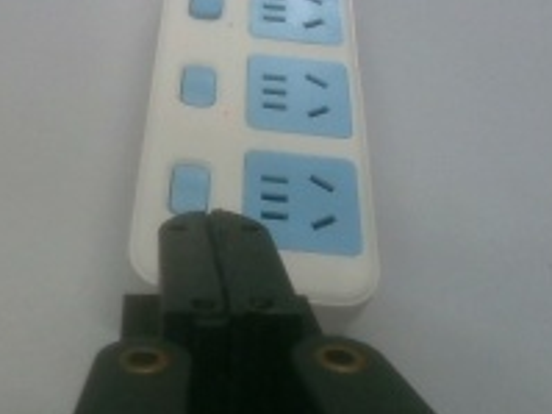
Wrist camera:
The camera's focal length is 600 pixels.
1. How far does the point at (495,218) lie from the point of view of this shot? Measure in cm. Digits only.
23
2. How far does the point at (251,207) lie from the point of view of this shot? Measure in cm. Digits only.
18
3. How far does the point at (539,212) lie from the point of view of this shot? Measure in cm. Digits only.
24
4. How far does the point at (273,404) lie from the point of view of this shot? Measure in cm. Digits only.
8
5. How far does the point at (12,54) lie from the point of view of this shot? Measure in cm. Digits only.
23
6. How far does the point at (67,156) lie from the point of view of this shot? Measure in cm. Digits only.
21
